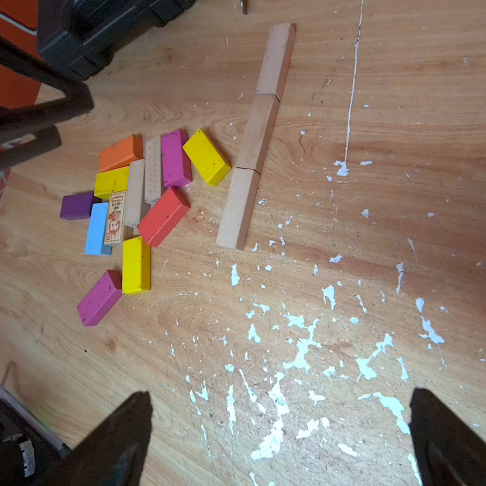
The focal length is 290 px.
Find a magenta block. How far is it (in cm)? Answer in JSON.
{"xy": [99, 297], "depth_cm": 34.0}
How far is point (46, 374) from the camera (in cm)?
36.9
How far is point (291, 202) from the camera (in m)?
0.28
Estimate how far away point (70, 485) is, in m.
0.06
